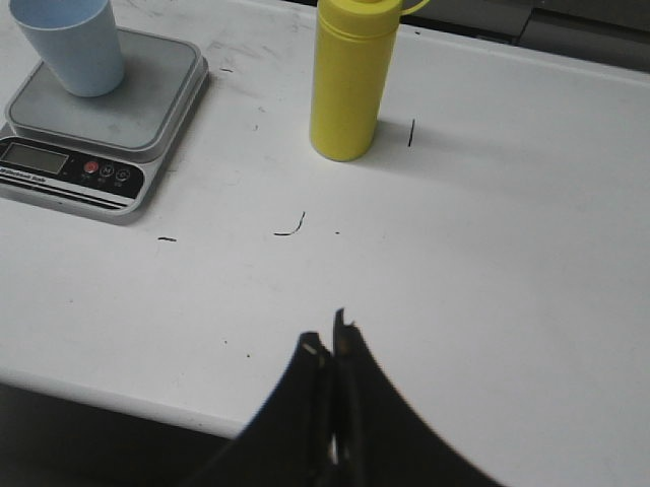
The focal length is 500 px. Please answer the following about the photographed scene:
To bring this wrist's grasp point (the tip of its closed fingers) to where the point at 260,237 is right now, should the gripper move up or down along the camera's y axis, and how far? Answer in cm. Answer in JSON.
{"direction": "up", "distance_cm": 2.6}

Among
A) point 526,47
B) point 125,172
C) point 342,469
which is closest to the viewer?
point 342,469

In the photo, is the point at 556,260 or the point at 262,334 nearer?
the point at 262,334

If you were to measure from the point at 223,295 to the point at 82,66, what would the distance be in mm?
224

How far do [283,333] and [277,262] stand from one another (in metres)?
0.06

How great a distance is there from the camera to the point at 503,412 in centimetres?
38.0

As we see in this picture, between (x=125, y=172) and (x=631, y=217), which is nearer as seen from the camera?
(x=125, y=172)

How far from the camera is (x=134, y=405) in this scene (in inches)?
14.48

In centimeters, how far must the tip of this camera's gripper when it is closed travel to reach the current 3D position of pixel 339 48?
29.4

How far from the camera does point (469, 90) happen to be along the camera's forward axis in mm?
555

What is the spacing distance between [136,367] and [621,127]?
1.752 ft

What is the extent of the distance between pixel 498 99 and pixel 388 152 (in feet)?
0.49

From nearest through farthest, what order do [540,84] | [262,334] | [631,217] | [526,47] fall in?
[262,334], [631,217], [540,84], [526,47]

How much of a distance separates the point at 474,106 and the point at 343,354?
1.641ft

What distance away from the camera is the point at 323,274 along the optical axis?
0.43 metres

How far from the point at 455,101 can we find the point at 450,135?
0.163 feet

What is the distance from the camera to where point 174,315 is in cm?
40.2

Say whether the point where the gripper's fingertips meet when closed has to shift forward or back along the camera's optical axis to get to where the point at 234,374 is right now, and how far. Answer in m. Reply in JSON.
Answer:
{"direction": "forward", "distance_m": 0.265}

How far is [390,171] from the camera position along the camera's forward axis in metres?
0.49

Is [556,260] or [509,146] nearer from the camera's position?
[556,260]

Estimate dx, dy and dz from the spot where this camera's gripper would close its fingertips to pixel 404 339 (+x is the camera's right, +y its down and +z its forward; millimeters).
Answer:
(64, 55, 288)

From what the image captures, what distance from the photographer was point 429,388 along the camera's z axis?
1.265ft

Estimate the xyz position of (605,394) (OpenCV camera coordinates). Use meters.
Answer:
(0.221, 0.126, 0.392)

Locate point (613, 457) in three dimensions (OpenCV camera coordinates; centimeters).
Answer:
(21.4, 16.5, 36.8)

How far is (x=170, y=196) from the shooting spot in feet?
1.50

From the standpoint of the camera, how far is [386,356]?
0.40 m

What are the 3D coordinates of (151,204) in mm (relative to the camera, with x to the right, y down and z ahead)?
(-153, -25, 452)
